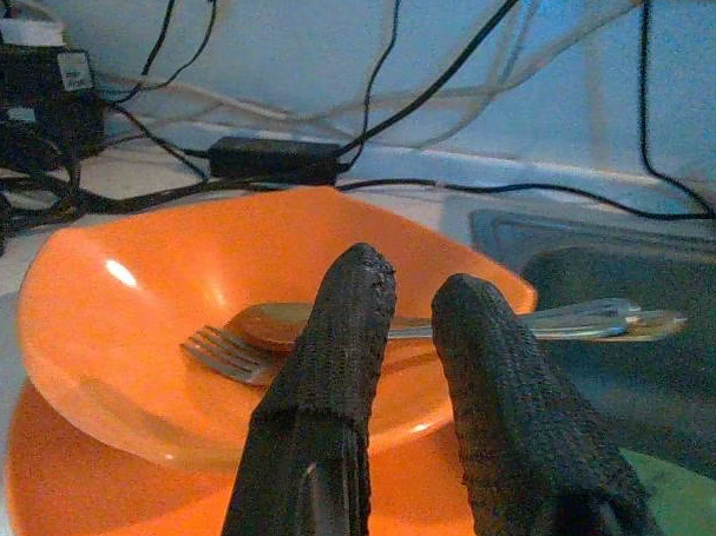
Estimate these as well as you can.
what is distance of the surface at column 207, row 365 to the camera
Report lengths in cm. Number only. 22.4
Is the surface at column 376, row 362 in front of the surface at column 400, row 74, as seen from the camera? Yes
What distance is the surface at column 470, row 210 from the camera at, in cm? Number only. 47.6
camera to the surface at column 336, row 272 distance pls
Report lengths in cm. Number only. 9.5
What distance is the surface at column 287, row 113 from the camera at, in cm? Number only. 51.7
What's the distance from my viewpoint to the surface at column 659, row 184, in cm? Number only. 48.0
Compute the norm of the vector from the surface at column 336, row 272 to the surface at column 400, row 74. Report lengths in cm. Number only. 42.4
